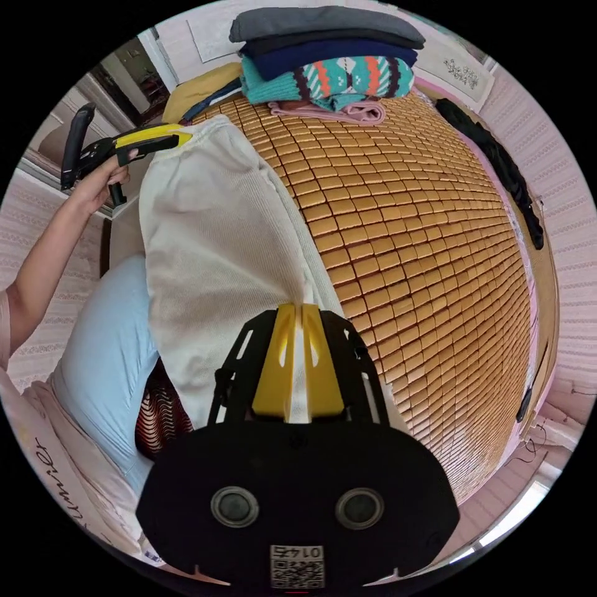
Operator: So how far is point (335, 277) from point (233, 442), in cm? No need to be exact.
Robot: 26 centimeters.
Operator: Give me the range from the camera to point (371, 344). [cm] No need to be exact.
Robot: 28 centimeters.
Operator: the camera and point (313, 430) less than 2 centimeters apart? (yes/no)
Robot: No.
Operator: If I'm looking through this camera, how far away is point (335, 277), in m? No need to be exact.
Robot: 0.27 meters.
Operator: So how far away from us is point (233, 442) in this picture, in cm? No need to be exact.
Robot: 4 centimeters.
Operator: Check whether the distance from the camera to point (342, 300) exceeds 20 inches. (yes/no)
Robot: No.
